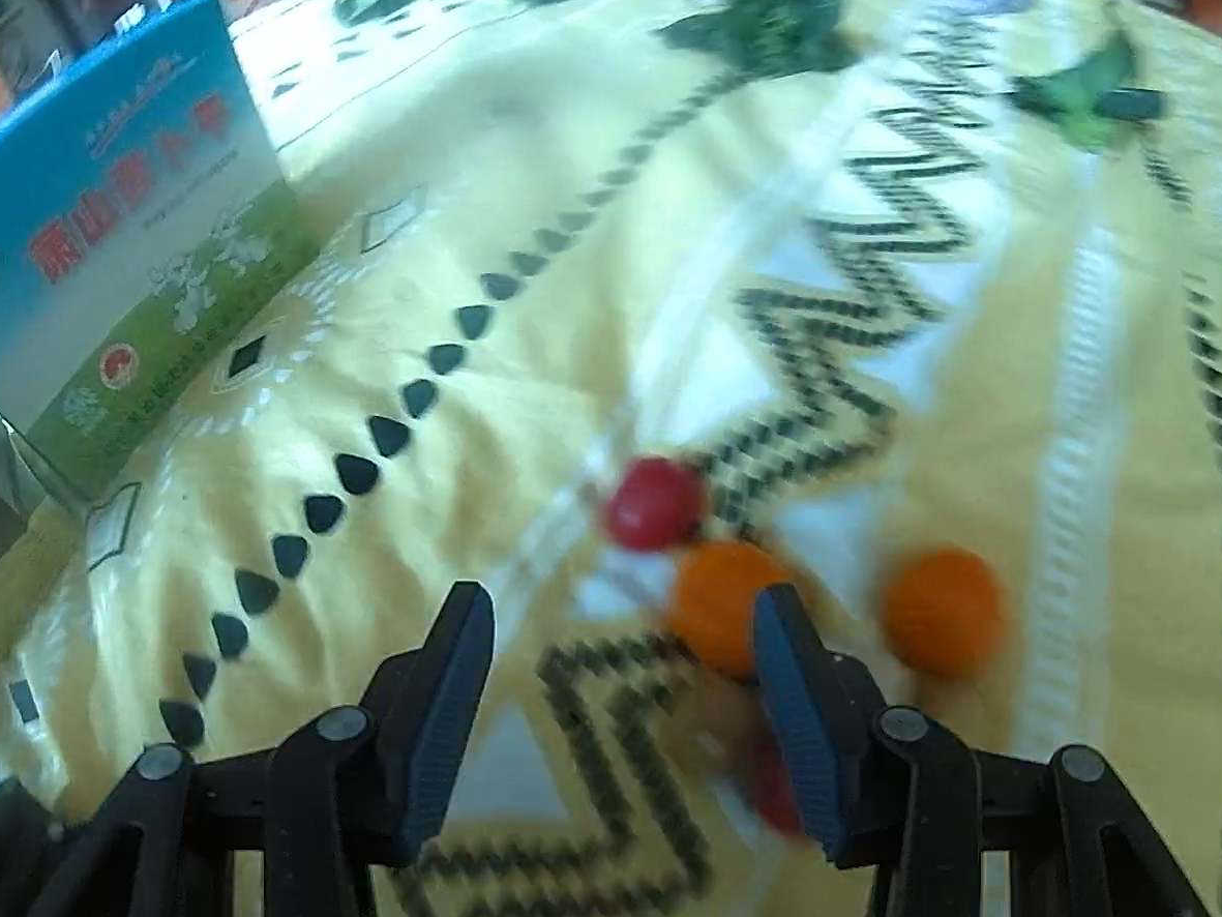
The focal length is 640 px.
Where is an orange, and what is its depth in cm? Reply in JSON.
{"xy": [720, 609], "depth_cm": 15.4}
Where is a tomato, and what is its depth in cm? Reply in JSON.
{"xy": [653, 502], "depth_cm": 17.9}
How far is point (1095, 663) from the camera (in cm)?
13.2
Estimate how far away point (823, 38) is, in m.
0.34
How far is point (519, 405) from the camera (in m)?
0.21
